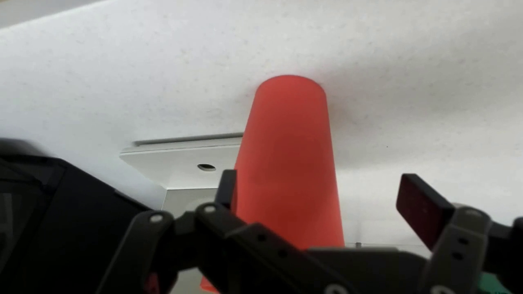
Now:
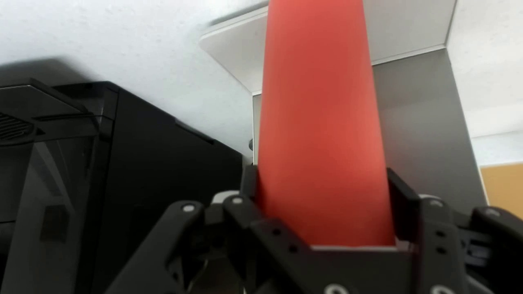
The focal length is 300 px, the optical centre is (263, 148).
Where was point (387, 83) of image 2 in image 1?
hidden
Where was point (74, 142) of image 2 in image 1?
[17, 201]
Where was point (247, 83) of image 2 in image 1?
[163, 182]
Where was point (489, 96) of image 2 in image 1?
[362, 216]
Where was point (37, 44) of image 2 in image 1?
[10, 131]
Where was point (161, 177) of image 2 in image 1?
[85, 239]
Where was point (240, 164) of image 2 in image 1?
hidden
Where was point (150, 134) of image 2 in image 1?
[87, 201]
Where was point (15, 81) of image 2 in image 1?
out of view
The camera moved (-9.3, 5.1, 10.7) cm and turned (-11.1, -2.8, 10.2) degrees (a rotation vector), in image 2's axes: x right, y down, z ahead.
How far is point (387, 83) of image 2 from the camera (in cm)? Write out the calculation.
Match in image 1: hidden, so can't triangulate
Depth ≈ 25.7 cm
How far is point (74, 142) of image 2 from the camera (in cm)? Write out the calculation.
Match in image 1: (17, 201)
Lens distortion: small
Without the rotation = (17, 201) rotated by (11.1, 2.8, -10.2) degrees = (54, 180)
Parallax in y = 180 − 142 = 38 px
Pixels from centre = 180 − 148 = 32 px
Depth = (focal length × move down − pixels from centre × move ahead) ÷ parallax = (300 × 5.1 − 32 × 10.7) ÷ 38 = (1530 − 342.4) ÷ 38 = 1187.6 ÷ 38 = 31.3 cm
